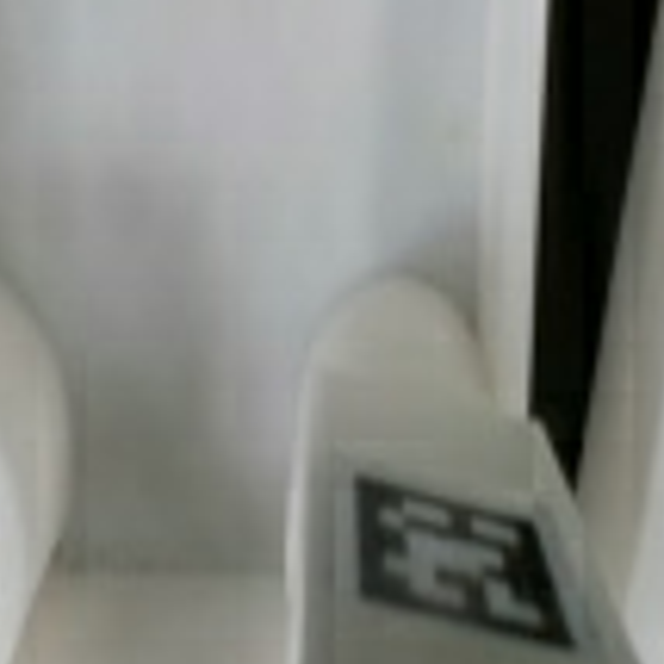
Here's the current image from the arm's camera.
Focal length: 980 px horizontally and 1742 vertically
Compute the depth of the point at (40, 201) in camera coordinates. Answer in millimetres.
The camera is 154 millimetres from the point at (40, 201).
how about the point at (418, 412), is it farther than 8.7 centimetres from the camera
yes
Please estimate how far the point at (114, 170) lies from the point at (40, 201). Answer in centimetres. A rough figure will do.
Looks like 1 centimetre.
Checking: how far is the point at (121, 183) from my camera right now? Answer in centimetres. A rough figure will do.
It's 15 centimetres away.
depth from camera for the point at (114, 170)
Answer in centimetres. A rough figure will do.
Somewhere near 15 centimetres.
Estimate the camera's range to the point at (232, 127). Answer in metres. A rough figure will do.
Its depth is about 0.15 metres.
